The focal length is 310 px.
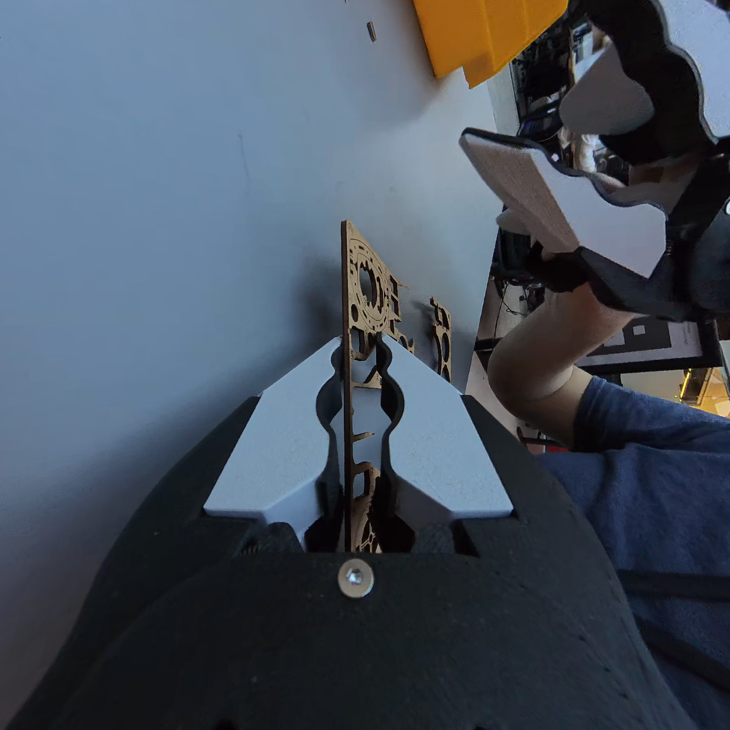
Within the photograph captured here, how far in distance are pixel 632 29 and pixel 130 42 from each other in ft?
0.57

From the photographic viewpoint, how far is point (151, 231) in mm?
96

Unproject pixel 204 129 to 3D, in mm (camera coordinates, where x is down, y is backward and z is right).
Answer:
(-85, -111, -58)

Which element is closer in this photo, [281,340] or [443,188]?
[281,340]

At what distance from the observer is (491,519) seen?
2.46 inches

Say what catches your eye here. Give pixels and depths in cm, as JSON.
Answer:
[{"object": "grey tabletop", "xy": [158, 197], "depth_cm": 9.8}]

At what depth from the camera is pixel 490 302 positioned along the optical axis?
280.2cm

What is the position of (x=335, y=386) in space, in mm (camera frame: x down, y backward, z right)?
(8, -107, -10)

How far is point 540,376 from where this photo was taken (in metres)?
0.35

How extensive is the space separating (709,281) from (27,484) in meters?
0.25

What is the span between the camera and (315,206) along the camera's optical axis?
0.15m

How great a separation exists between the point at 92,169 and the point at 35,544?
9.8 cm

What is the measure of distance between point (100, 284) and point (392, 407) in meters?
0.09

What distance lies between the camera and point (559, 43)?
429.8 cm

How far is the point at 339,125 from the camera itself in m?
0.17

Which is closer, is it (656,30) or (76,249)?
(76,249)

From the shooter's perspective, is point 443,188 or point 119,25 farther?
point 443,188

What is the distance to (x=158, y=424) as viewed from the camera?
0.313 ft
